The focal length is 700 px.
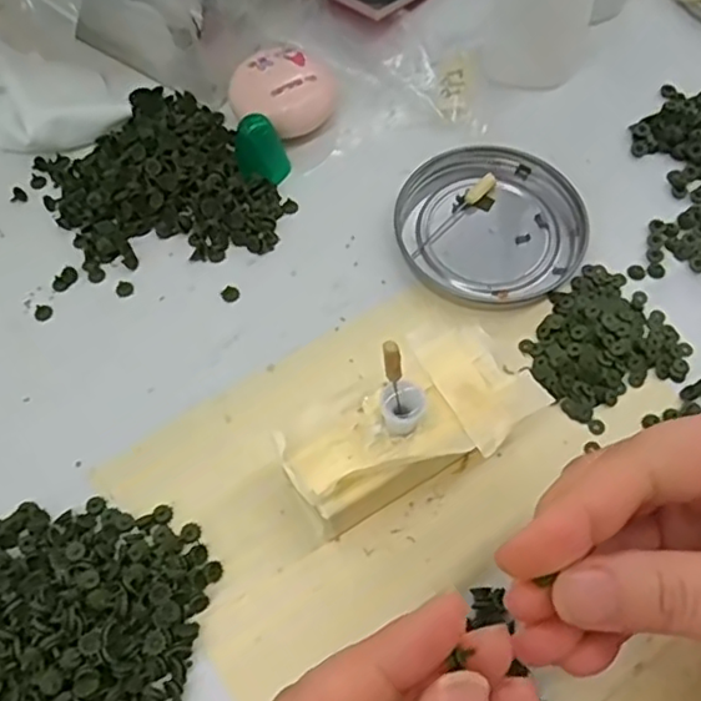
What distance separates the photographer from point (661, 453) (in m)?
0.18

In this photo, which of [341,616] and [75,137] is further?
[75,137]

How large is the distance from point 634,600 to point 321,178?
0.22m

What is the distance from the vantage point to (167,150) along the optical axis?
309 millimetres

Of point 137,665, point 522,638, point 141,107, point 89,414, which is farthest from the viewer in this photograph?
point 141,107

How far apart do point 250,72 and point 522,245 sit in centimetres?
14.6

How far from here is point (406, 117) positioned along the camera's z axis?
0.32 metres

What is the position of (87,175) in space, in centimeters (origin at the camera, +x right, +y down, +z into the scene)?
(-11.8, -7.8, 31.2)

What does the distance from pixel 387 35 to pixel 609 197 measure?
0.14 meters

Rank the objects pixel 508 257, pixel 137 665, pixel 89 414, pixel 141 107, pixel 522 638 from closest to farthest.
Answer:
pixel 522 638 < pixel 137 665 < pixel 89 414 < pixel 508 257 < pixel 141 107

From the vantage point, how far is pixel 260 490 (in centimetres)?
25.4

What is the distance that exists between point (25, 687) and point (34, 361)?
124mm

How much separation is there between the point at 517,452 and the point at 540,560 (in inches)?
3.61

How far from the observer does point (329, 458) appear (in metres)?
0.23

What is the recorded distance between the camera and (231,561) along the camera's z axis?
243 millimetres

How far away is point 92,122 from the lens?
0.32 meters

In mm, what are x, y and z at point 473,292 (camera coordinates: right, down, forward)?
(51, -24, 289)

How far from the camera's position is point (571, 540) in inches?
6.66

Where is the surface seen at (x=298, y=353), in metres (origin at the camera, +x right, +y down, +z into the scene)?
(-0.021, 0.001, 0.280)

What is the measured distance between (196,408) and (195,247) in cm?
7.4

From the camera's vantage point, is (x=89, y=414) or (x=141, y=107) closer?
(x=89, y=414)

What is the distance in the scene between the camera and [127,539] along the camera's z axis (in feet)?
0.80

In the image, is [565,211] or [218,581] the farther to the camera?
[565,211]
